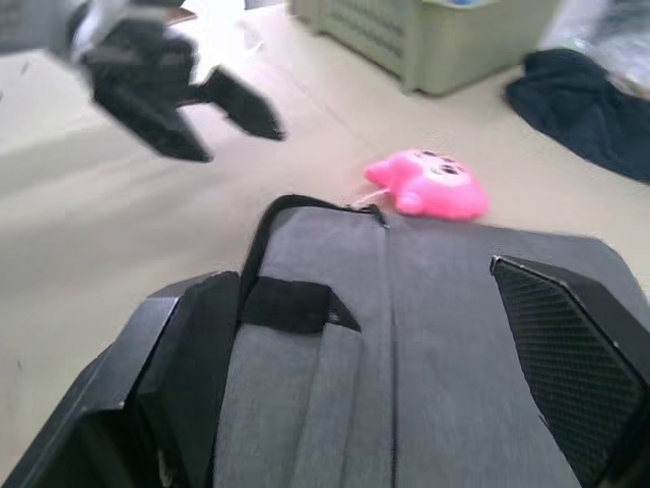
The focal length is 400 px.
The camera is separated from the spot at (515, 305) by 9.1 cm.
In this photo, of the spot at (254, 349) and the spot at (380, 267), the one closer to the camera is the spot at (254, 349).
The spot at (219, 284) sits 9.1 cm from the camera.
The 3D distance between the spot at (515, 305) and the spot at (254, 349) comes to 17.0 cm.
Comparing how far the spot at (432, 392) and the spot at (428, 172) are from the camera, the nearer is the spot at (432, 392).
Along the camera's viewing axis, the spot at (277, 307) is 24.9 cm out.
